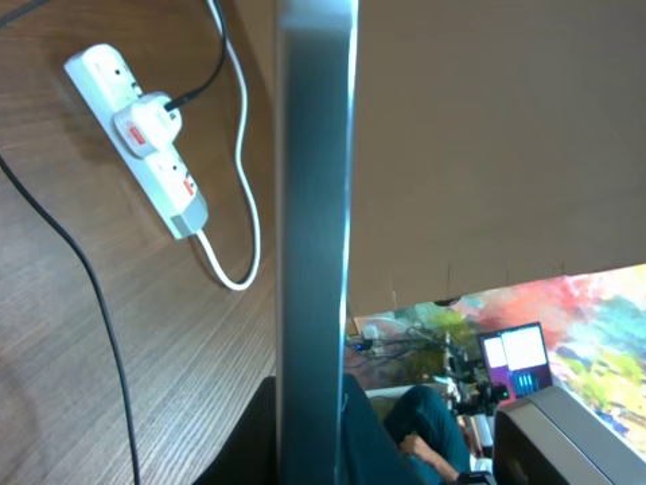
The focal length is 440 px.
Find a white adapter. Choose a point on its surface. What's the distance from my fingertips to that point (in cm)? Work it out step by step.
Where the fingertips would meet: at (304, 398), depth ≈ 9.5 cm
White adapter: at (141, 127), depth ≈ 40.1 cm
Ahead = object depth - fingertip depth = 40.1 - 9.5 = 30.6 cm
Right of the fingertips ≈ -15.3 cm
Down from the fingertips ≈ -14.1 cm
Total distance = √(ahead² + right² + down²) = √(30.6² + (-15.3)² + (-14.1)²) = 37.0 cm
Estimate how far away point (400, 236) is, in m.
0.874
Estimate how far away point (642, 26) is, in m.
0.663
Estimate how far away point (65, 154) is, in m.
0.379
